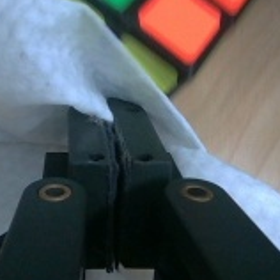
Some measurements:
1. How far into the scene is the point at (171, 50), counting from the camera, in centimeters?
8.4 cm.
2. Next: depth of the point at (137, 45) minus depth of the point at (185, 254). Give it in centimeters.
2.2 cm.
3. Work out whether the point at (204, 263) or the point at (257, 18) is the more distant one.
The point at (257, 18).
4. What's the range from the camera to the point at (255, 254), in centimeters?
6.0 cm.
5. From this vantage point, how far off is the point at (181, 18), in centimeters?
8.6 cm.
